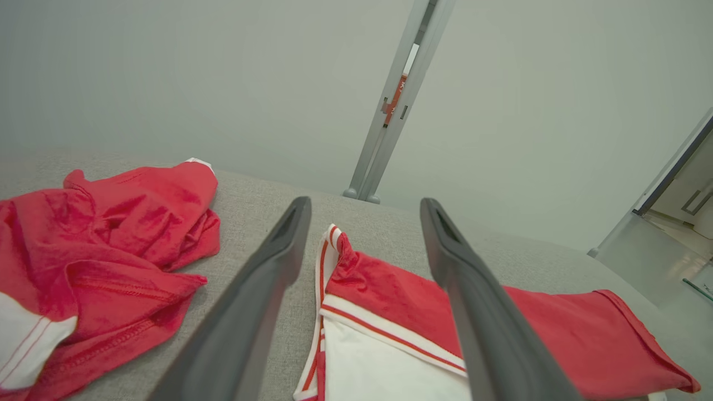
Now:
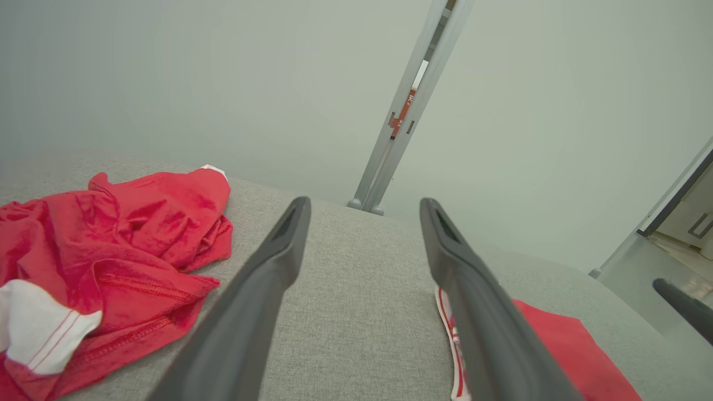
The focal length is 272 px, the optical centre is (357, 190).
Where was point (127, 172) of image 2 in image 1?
[108, 169]
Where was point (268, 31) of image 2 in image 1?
[251, 16]
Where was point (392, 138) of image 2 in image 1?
[385, 126]
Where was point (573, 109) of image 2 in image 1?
[568, 88]
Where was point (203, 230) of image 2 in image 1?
[187, 226]
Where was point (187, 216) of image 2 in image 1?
[169, 211]
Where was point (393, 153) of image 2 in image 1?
[387, 140]
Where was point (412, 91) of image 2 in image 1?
[403, 77]
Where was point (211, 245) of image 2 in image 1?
[197, 241]
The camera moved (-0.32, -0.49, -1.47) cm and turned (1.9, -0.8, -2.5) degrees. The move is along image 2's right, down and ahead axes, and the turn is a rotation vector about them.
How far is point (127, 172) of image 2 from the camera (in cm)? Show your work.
In image 1: (108, 169)
Lens distortion: too large to triangulate
Depth ~ 34.0 cm
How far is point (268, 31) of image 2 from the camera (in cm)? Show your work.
In image 1: (251, 16)
Lens distortion: small
Corrected for the turn = (251, 16) rotated by (-1.9, 0.8, 2.5) degrees = (265, 25)
Disparity in y = 25 - 31 = -6 px, too small to triangulate
Depth ~ 58.3 cm
